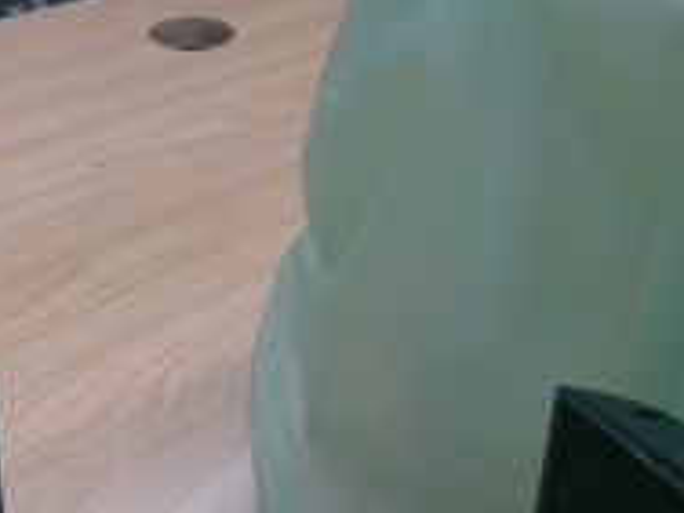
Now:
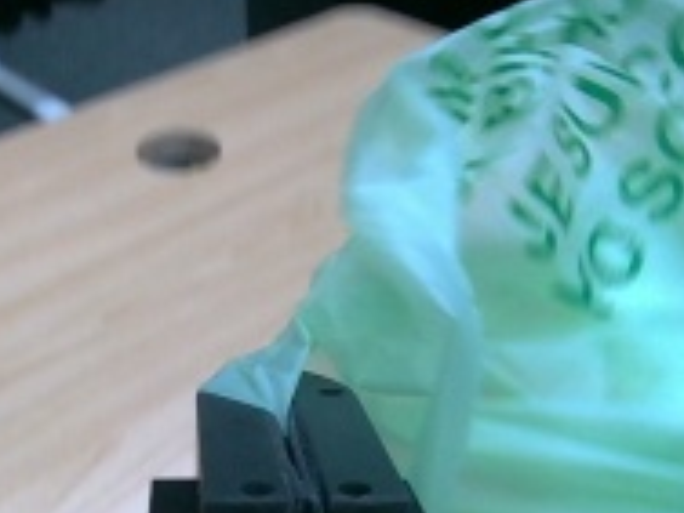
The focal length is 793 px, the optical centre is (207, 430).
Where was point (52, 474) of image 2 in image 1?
[23, 286]
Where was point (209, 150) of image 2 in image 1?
[221, 35]
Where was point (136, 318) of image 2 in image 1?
[127, 165]
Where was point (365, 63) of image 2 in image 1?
out of view
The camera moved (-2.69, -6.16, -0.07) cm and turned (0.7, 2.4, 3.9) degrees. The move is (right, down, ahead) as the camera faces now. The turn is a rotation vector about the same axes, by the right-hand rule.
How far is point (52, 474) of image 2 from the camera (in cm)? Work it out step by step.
Same point in image 1: (23, 286)
Lens distortion: small
Corrected for the turn = (23, 286) rotated by (-0.7, -2.4, -3.9) degrees = (-21, 309)
Shift in y = 309 - 474 = -165 px
Pixels from centre = 309 - 430 = -121 px
Depth = (focal length · move down - pixels from centre · move ahead) / shift = (793 · (-6.16) - (-121) · (-0.07)) / (-165) = (-4884.88 - 8.47) / (-165) = -4893.35 / (-165) = 29.7 cm
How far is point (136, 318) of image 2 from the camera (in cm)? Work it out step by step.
Same point in image 1: (127, 165)
Lens distortion: small
Corrected for the turn = (127, 165) rotated by (-0.7, -2.4, -3.9) degrees = (76, 181)
Shift in y = 181 - 318 = -137 px
Pixels from centre = 181 - 430 = -249 px
Depth = (focal length · move down - pixels from centre · move ahead) / shift = (793 · (-6.16) - (-249) · (-0.07)) / (-137) = (-4884.88 - 17.43) / (-137) = -4902.31 / (-137) = 35.8 cm
